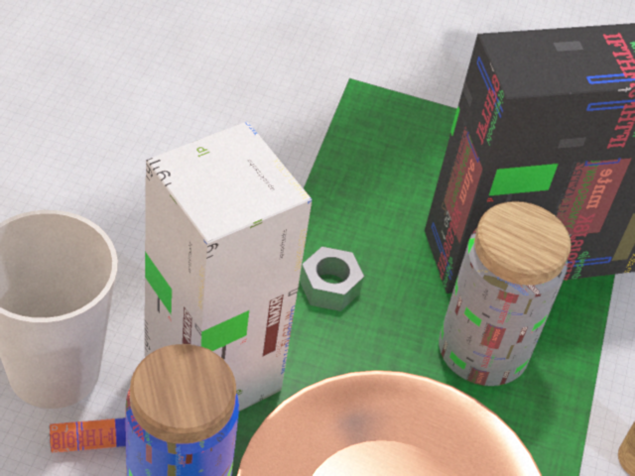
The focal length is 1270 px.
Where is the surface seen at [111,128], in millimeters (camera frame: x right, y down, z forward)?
(-162, -86, 995)

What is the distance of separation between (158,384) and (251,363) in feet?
0.389

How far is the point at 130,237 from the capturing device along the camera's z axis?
927 millimetres

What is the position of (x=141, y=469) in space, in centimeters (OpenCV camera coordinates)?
(-10.0, 13.1, 71.7)

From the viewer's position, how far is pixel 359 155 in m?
1.003

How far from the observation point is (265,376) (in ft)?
2.709

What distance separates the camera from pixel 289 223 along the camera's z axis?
27.93 inches

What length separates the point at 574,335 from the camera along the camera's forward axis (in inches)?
35.89

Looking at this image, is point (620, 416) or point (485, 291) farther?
point (620, 416)

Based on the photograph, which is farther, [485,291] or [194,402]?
[485,291]

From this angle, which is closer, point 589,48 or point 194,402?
point 194,402

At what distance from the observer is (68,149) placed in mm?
976

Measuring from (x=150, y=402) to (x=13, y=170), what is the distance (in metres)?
0.336

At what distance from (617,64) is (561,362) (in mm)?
219

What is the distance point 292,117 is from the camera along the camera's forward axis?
1025 millimetres

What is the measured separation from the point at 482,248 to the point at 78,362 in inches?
10.27

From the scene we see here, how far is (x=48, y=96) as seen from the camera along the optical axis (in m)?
1.010
